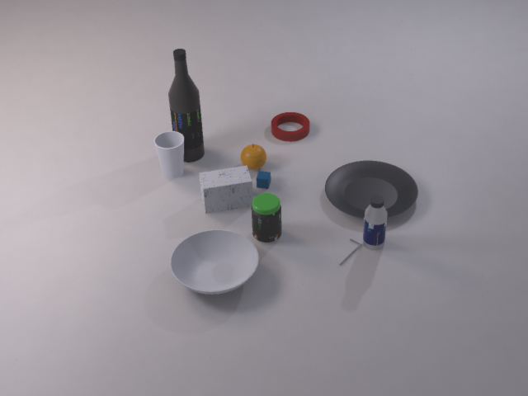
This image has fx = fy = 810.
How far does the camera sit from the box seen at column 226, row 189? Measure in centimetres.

Approximately 188 cm

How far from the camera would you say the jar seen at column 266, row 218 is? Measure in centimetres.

Approximately 178 cm

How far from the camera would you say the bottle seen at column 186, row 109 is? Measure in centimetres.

Approximately 197 cm

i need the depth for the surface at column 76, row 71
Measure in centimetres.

Approximately 243 cm

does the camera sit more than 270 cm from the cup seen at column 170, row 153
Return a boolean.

False

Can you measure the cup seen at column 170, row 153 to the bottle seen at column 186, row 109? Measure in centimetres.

Approximately 12 cm

